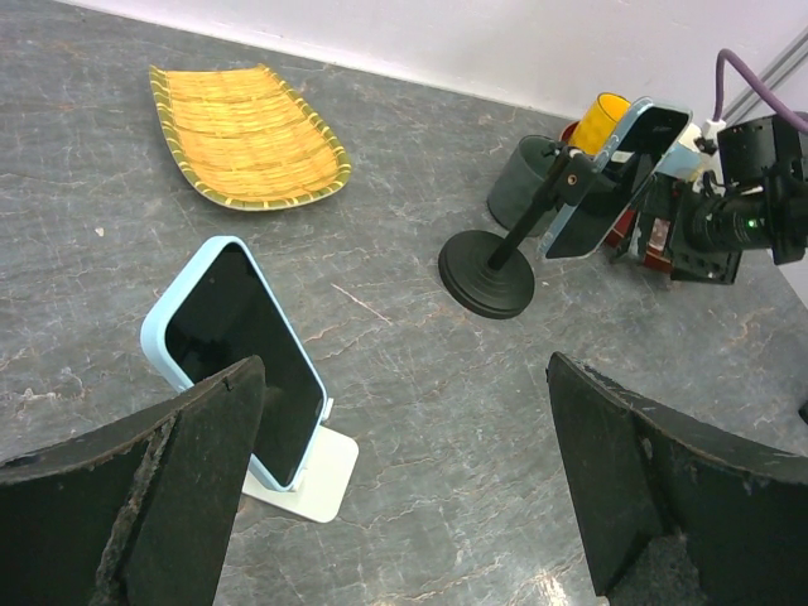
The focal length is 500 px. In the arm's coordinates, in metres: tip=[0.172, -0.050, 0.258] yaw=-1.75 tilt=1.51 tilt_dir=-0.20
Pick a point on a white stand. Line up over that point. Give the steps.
White stand: at (316, 499)
Going straight down, the gripper lands at: (283, 533)
Offset right in the image ≈ 0.018 m
Offset up in the image ≈ 0.023 m
Image right, in the arm's axes = (cos(yaw), sin(yaw)) = (cos(-1.75), sin(-1.75)) = (-0.178, -0.984)
Image up, in the arm's axes = (-sin(yaw), cos(yaw)) = (0.984, -0.178)
Move = offset right × image right + offset up × image up = 0.018 × (-0.178, -0.984) + 0.023 × (0.984, -0.178) = (0.019, -0.022) m
New position = tip + move = (0.172, -0.050) + (0.019, -0.022) = (0.191, -0.072) m
Length of the move = √(0.019² + (-0.022)²) = 0.029 m
Lined up before moving (within 0.02 m)? 0.029 ≥ 0.02, so no
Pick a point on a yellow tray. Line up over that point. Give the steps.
Yellow tray: at (250, 145)
Going straight down, the gripper lands at: (283, 533)
Offset right in the image ≈ -0.091 m
Offset up in the image ≈ 0.370 m
Image right, in the arm's axes = (cos(yaw), sin(yaw)) = (cos(-1.75), sin(-1.75)) = (-0.178, -0.984)
Image up, in the arm's axes = (-sin(yaw), cos(yaw)) = (0.984, -0.178)
Move = offset right × image right + offset up × image up = -0.091 × (-0.178, -0.984) + 0.370 × (0.984, -0.178) = (0.380, 0.024) m
New position = tip + move = (0.172, -0.050) + (0.380, 0.024) = (0.552, -0.026) m
Length of the move = √(0.380² + 0.024²) = 0.381 m
Lined up before moving (within 0.02 m)? 0.381 ≥ 0.02, so no
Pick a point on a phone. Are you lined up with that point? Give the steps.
Phone: at (649, 129)
Going straight down, the gripper lands at: (283, 533)
Offset right in the image ≈ 0.197 m
Offset up in the image ≈ 0.246 m
Image right, in the arm's axes = (cos(yaw), sin(yaw)) = (cos(-1.75), sin(-1.75)) = (-0.178, -0.984)
Image up, in the arm's axes = (-sin(yaw), cos(yaw)) = (0.984, -0.178)
Move = offset right × image right + offset up × image up = 0.197 × (-0.178, -0.984) + 0.246 × (0.984, -0.178) = (0.207, -0.238) m
New position = tip + move = (0.172, -0.050) + (0.207, -0.238) = (0.379, -0.288) m
Length of the move = √(0.207² + (-0.238)²) = 0.315 m
Lined up (within 0.02 m)? 0.315 ≥ 0.02, so no
